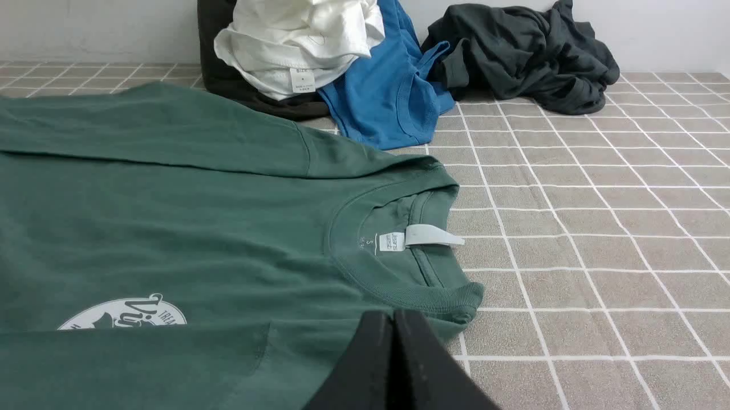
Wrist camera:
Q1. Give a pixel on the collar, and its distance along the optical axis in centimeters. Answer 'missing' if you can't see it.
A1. (399, 290), 34.9 centimetres

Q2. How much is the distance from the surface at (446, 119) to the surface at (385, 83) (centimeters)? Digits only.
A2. 7.5

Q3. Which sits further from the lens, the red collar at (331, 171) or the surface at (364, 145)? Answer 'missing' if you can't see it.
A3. missing

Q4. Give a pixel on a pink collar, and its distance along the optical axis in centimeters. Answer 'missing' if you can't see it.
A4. missing

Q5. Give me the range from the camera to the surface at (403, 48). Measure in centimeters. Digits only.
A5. 55.6

